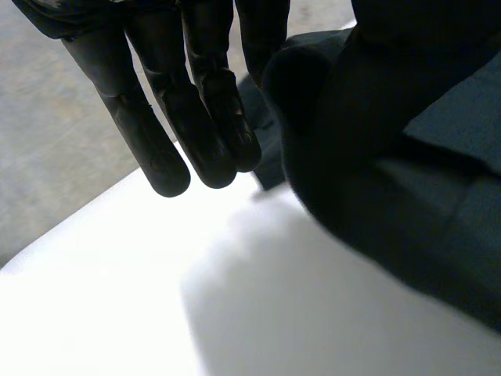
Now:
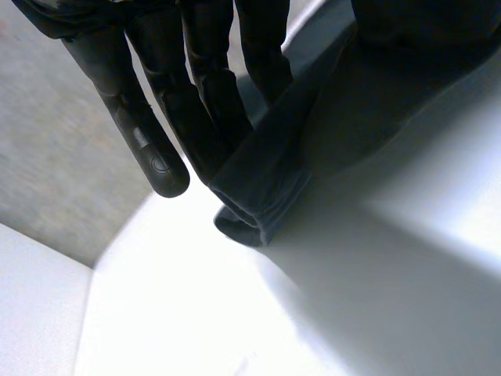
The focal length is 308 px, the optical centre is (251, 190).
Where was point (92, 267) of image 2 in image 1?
[3, 266]
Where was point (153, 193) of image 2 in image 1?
[111, 188]
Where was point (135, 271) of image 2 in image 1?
[58, 277]
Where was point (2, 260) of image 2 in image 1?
out of view
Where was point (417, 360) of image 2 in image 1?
out of view
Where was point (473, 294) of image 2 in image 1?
out of view
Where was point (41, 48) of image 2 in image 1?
out of view
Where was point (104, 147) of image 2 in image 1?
[65, 117]
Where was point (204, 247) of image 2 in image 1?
[176, 253]
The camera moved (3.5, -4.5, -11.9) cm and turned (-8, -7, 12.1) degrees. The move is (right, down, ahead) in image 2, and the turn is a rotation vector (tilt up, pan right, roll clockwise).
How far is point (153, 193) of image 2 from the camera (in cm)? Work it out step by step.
Same point in image 1: (111, 188)
Lens distortion: small
Without the rotation = (111, 188) rotated by (8, 7, -12.1) degrees = (152, 171)
Disparity in y = 171 − 193 = -22 px
Pixels from centre = 171 − 190 = -19 px
Depth = (focal length × move down − pixels from centre × move ahead) / disparity = (308 × (-4.5) − (-19) × (-11.9)) / (-22) = (-1386 − 226.1) / (-22) = -1612.1 / (-22) = 73.3 cm
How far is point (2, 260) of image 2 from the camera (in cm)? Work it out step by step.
Same point in image 1: out of view, so can't triangulate
Depth by eye ≈ 54.6 cm
